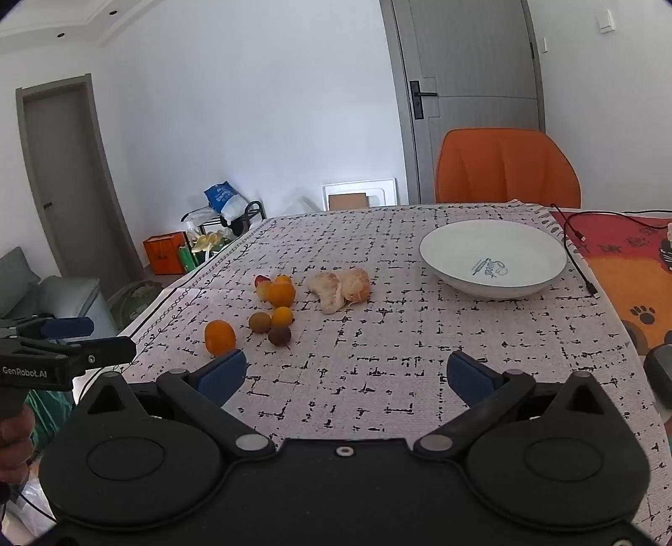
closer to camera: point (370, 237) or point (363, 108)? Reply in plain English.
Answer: That would be point (370, 237).
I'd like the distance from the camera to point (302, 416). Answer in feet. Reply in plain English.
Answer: 0.8 ft from the camera.
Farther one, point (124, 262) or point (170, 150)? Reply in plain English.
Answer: The more distant is point (124, 262).
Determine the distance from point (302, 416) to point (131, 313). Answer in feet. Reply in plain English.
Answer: Best guess: 7.7 ft.
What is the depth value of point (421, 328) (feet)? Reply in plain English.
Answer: Roughly 1.1 ft.
